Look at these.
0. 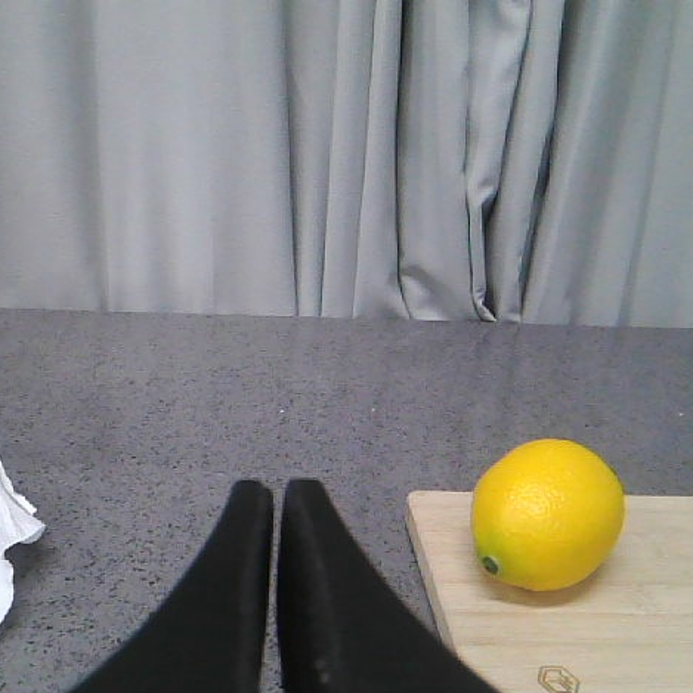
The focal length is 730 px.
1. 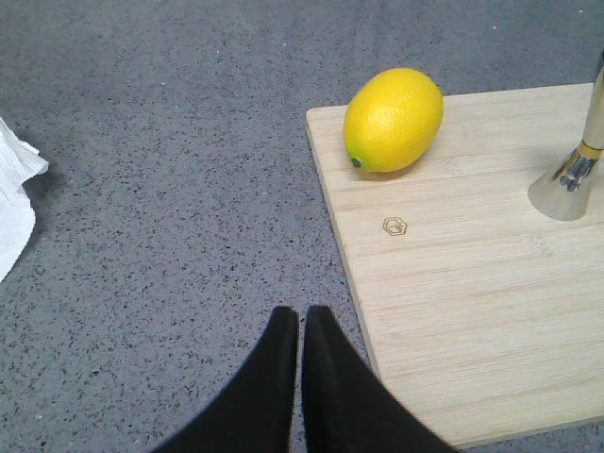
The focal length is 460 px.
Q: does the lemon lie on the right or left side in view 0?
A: right
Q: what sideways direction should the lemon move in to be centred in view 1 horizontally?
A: left
